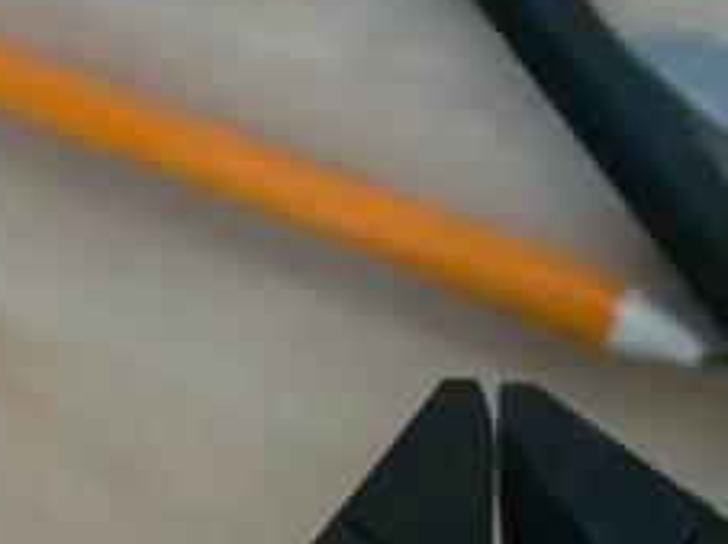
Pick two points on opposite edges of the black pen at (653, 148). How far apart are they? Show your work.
True size ≈ 1.1 cm
Opposite edges: (608, 182), (692, 121)
Size in pixels = √((692 − 608)² + (182 − 121)²) = 104 px
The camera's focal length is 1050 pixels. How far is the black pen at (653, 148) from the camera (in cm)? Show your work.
Depth = focal length × true size ÷ size in pixels = 1050 × 1.1 ÷ 104 = 11.1 cm
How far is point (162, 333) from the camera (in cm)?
13.6
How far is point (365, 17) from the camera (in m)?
0.123
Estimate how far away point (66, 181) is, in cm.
13.8
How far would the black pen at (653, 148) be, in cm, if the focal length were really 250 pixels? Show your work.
Depth = focal length × true size ÷ size in pixels = 250 × 1.1 ÷ 104 = 2.6 cm
